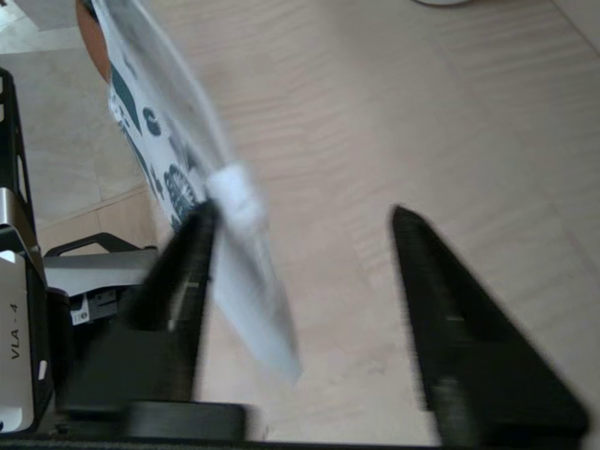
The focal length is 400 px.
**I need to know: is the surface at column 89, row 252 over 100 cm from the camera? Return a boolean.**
False

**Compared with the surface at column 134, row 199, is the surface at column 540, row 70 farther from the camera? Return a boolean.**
False

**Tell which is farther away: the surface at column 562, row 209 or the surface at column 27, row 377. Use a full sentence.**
Given the surface at column 562, row 209 and the surface at column 27, row 377, the farther one from the lens is the surface at column 27, row 377.

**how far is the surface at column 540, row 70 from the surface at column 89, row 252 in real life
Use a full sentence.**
The actual distance between the surface at column 89, row 252 and the surface at column 540, row 70 is close to 86.7 cm.

